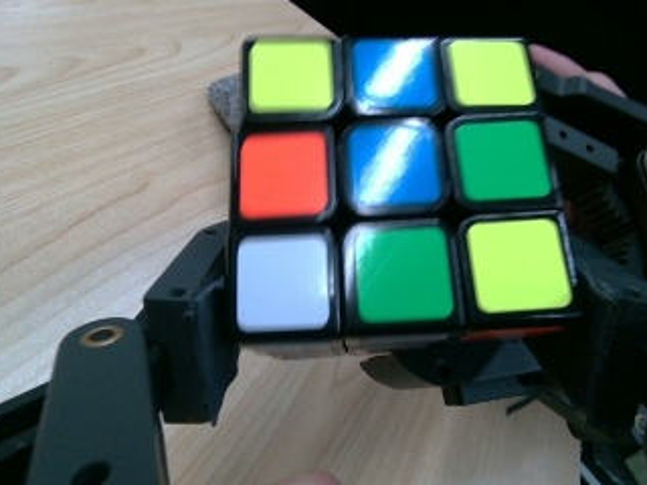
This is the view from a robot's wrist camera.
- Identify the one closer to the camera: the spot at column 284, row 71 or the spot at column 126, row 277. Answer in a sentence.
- The spot at column 284, row 71 sits closer.
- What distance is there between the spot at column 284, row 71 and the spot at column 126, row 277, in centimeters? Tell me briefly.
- Straight line: 13 cm.
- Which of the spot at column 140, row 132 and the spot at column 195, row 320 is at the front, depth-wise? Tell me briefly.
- The spot at column 195, row 320, I think.
